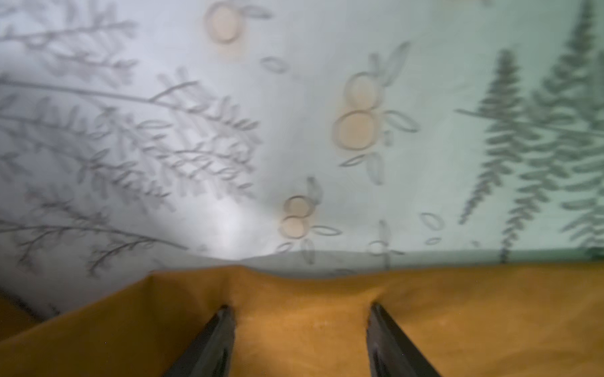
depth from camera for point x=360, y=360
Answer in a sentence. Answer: The z-distance from the camera to point x=360, y=360 is 10.2 centimeters.
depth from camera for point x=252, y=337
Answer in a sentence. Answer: The z-distance from the camera to point x=252, y=337 is 9.4 centimeters.
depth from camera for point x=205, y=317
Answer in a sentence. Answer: The z-distance from the camera to point x=205, y=317 is 8.8 centimeters.
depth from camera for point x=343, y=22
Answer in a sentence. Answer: The z-distance from the camera to point x=343, y=22 is 5.6 centimeters.
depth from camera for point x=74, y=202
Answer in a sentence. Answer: The z-distance from the camera to point x=74, y=202 is 7.5 centimeters.
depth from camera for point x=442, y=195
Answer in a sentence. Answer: The z-distance from the camera to point x=442, y=195 is 7.5 centimeters.
